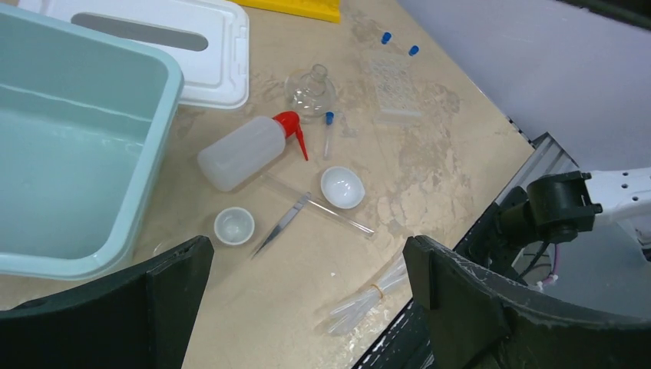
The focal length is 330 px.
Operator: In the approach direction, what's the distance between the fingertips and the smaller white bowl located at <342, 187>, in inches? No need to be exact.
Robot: 9 inches
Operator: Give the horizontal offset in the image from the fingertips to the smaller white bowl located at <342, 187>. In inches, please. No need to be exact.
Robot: Right by 1 inch
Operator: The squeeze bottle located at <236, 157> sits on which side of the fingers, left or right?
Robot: Left
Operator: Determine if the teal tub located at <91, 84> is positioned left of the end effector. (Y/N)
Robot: Y
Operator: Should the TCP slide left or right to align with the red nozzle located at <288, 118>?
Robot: Left
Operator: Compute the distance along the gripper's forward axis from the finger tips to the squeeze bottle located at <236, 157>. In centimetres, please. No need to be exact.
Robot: 21 centimetres
